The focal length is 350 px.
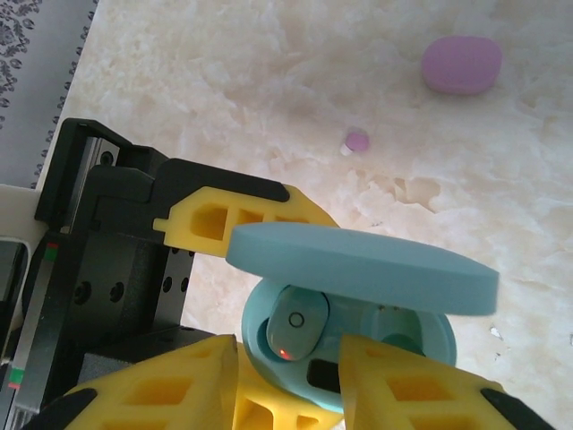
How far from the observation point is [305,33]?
36.5 cm

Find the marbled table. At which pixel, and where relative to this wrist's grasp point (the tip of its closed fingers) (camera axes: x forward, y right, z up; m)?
(269, 72), offset (0.287, -0.020, 0.194)

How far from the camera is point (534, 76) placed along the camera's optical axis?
0.278 m

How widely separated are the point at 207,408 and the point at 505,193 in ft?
0.965

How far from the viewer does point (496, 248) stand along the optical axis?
0.920ft

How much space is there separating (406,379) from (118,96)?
51.8 centimetres

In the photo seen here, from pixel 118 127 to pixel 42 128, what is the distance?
0.206 meters

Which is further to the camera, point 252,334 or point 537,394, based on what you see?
point 537,394

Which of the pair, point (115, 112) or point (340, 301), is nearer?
point (340, 301)

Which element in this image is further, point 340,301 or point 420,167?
point 420,167

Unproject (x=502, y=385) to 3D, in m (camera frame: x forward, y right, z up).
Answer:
(0.272, 0.169, -0.130)

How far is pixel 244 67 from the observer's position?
0.394 metres

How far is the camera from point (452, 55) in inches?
11.03

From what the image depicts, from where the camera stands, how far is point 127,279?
4.79 inches

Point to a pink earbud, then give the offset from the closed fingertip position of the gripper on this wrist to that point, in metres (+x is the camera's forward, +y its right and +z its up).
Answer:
(356,141), offset (0.229, 0.063, 0.106)

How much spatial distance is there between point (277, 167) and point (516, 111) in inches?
8.47

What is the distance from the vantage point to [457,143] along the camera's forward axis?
11.72 inches

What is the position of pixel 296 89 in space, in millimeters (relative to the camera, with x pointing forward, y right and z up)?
(365, 10, 135)

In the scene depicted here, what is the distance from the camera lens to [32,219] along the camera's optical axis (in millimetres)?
103

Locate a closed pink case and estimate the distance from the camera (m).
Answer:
(461, 64), 0.277 m
